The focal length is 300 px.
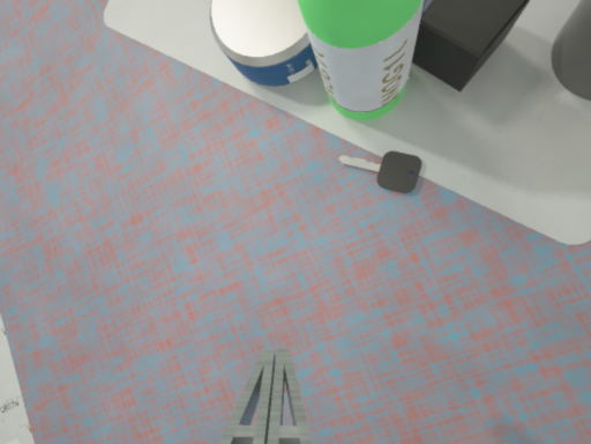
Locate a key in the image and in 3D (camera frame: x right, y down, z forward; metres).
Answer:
[391, 170], at (0.063, -0.034, 0.195)

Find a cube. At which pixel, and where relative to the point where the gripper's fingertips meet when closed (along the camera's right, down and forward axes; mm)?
(462,36), offset (94, -146, 43)

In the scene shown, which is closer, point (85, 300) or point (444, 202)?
point (444, 202)

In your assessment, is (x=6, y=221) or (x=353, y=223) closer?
(x=353, y=223)

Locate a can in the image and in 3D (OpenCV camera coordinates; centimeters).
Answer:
(263,39), at (-2.0, -11.5, 18.8)

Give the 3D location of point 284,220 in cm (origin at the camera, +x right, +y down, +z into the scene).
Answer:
(-0.8, -0.1, 21.7)

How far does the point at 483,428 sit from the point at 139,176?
302mm

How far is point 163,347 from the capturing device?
237mm

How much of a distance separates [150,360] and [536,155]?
0.307m

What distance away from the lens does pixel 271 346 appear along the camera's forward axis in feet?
0.704

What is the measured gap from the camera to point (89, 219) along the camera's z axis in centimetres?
26.3

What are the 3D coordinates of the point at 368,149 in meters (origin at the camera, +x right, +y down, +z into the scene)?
(0.050, -0.049, 0.203)

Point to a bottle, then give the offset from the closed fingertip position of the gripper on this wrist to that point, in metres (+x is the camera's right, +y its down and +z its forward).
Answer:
(363,51), offset (0.036, -0.123, 0.017)

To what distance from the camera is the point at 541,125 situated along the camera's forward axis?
0.582 feet

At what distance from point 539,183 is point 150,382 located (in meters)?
0.308

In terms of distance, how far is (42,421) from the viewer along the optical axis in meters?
0.266

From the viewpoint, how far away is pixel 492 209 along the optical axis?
18.2 cm

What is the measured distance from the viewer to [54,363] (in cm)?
26.5

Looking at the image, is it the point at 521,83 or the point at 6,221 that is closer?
the point at 521,83

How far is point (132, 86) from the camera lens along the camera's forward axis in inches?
10.15

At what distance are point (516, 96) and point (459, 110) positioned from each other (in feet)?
0.104
